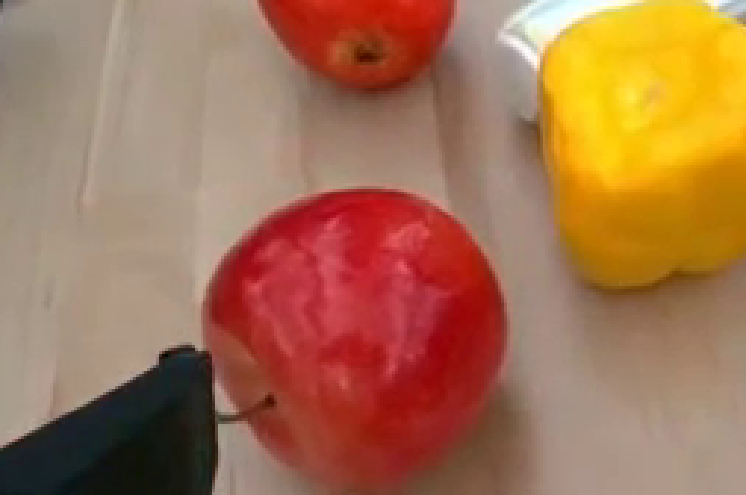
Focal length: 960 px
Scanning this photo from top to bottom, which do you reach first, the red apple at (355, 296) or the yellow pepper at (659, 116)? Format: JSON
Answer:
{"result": "the yellow pepper"}
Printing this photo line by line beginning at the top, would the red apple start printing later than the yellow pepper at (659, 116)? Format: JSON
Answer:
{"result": "yes"}
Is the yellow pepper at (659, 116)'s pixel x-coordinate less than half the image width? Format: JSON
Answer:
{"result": "no"}
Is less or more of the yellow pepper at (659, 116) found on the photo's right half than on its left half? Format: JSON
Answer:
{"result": "more"}
